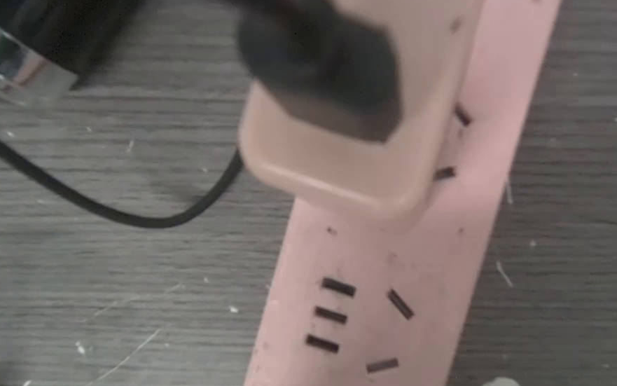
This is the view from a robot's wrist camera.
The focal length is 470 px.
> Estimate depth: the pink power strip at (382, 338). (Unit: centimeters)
It's 9.0 cm away.
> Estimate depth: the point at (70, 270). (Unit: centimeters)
It's 14.3 cm away.
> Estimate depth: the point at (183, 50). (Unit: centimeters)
It's 13.9 cm away.
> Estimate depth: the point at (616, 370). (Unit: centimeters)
It's 11.2 cm away.
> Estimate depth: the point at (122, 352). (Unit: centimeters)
It's 13.9 cm away.
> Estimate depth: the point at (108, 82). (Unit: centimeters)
It's 14.3 cm away.
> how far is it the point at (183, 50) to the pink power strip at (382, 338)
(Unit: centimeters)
About 9.1 cm, straight-line.
